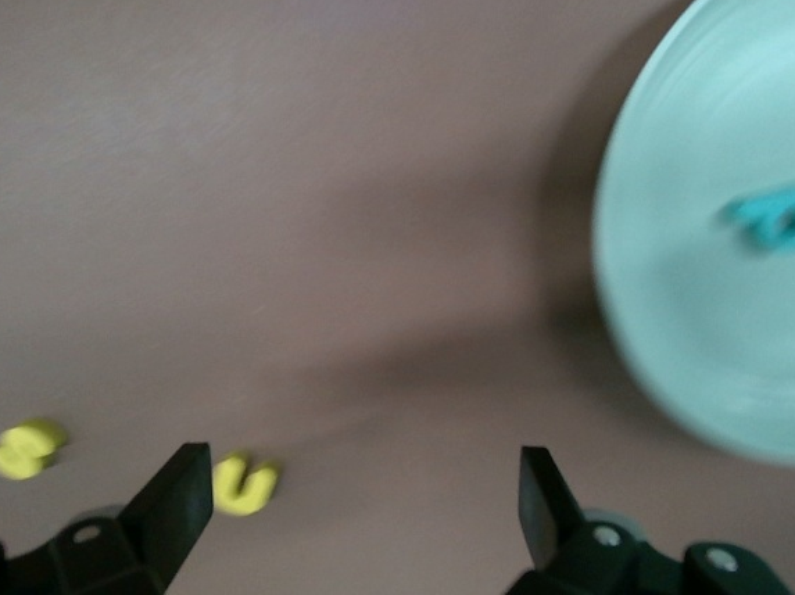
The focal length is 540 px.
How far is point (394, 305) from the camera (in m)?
0.221
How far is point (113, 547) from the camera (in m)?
0.103
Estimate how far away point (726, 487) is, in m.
0.242
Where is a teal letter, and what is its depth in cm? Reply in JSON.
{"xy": [777, 221], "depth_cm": 20.6}
